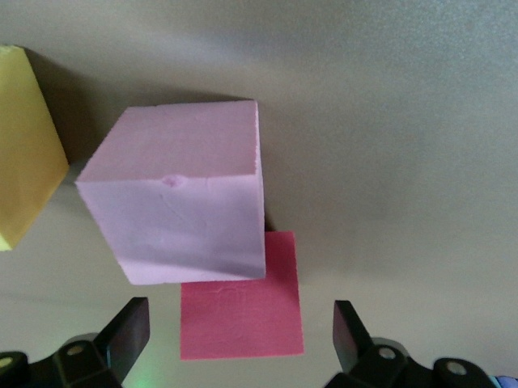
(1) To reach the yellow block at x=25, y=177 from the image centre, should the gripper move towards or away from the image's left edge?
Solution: towards
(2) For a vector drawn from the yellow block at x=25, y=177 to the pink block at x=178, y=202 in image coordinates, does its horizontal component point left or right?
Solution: right
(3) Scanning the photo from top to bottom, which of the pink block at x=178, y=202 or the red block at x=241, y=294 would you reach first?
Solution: the pink block
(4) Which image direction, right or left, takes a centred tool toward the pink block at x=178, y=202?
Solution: left
